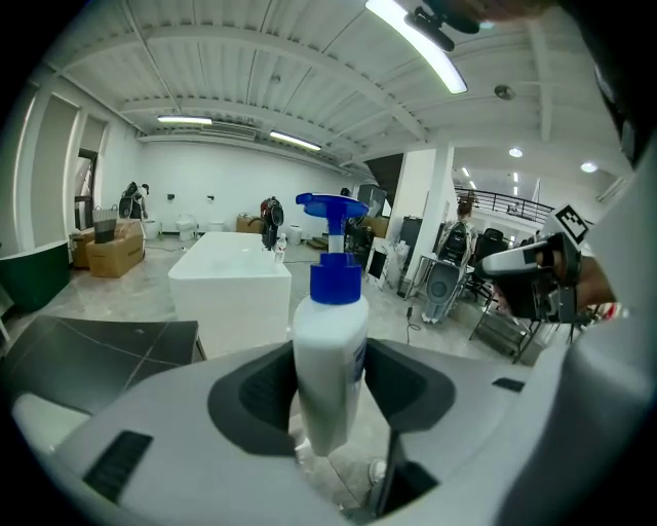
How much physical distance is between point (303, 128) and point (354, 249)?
9.302 ft

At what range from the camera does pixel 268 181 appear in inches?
156.14

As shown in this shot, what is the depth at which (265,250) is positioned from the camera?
4.839 feet

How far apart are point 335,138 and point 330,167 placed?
151.5cm

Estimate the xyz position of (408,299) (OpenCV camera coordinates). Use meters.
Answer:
(1.295, 0.570, 2.383)

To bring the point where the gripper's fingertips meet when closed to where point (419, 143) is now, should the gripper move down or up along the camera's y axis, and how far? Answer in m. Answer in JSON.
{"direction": "up", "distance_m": 2.258}

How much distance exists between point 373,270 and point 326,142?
10.053 ft

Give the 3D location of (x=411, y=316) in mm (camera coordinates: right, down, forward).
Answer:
(1088, 695, 1885)

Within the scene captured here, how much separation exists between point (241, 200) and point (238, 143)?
1526 millimetres

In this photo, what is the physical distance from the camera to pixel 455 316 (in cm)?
195.4

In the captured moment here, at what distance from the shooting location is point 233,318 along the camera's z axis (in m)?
0.866

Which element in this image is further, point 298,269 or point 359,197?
point 359,197

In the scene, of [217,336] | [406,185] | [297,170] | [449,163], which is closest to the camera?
[217,336]

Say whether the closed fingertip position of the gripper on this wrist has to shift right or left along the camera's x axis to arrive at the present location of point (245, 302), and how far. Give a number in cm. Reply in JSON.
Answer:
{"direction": "left", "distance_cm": 52.3}

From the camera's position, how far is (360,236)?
3225 mm

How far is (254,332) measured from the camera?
3.196ft

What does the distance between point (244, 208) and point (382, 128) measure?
12.820ft

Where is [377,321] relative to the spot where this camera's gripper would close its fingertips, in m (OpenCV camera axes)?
(0.537, 0.591, 1.576)

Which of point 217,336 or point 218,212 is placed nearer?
point 217,336

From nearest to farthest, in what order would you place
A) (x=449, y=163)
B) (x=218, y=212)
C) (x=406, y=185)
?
(x=449, y=163) → (x=406, y=185) → (x=218, y=212)

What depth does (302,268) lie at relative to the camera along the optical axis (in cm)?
275.2

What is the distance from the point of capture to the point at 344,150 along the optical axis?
3.653 meters

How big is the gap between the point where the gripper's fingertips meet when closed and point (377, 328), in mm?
1651

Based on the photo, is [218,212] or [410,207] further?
[218,212]

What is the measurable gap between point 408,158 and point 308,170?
2.957 m

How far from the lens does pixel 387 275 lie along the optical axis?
2456mm

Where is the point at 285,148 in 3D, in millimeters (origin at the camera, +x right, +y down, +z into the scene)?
(-1264, -3364, 3765)
